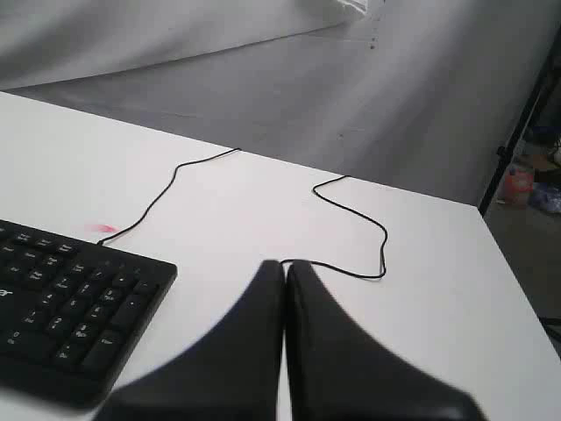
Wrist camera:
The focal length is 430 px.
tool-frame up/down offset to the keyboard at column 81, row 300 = Down: 5 inches
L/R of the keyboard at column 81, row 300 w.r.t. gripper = Left
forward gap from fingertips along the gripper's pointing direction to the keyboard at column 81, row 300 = 7 inches
